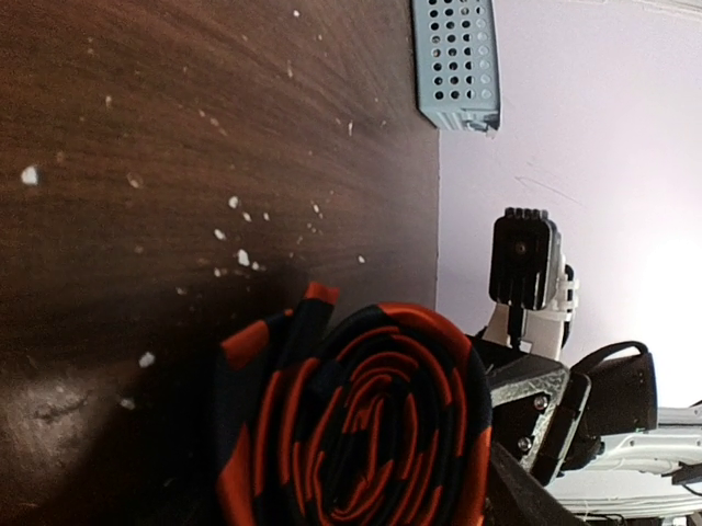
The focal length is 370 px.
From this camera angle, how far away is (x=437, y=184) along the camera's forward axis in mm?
507

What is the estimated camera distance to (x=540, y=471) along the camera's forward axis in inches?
6.26

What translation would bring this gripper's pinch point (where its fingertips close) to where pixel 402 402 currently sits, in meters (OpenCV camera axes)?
(0.010, -0.018, 0.000)

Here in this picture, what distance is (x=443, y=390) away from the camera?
88 millimetres

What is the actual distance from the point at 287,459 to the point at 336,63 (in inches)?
6.06

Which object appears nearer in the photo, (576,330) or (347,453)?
(347,453)

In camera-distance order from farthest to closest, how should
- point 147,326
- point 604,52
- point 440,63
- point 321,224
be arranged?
point 604,52 → point 440,63 → point 321,224 → point 147,326

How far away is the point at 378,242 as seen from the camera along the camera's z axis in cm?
23.0

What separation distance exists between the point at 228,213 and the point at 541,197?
0.581 metres

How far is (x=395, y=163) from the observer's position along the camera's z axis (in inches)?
10.33

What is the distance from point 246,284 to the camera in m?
0.099

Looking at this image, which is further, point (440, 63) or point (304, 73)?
point (440, 63)

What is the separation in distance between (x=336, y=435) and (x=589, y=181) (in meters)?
0.618

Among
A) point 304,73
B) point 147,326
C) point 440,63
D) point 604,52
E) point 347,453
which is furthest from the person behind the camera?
point 604,52

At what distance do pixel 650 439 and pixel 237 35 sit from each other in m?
0.425

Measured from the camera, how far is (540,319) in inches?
8.01

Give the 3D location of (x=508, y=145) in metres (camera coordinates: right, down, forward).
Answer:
(0.248, -0.217, 0.564)

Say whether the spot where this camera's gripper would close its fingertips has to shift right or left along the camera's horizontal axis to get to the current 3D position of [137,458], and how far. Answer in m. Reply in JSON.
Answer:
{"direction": "left", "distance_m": 0.047}

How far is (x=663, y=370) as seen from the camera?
0.497 metres

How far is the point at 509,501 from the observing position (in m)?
0.067

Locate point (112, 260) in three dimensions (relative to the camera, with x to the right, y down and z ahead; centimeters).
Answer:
(-4.5, -0.2, 5.7)

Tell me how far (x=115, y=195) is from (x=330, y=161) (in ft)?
0.342

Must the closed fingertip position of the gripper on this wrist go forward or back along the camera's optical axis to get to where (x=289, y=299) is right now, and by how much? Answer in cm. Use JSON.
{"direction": "forward", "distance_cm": 3.0}

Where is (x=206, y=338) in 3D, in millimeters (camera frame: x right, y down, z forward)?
(-38, 16, 84)

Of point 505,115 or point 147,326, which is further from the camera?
point 505,115

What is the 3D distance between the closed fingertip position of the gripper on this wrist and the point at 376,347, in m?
0.033
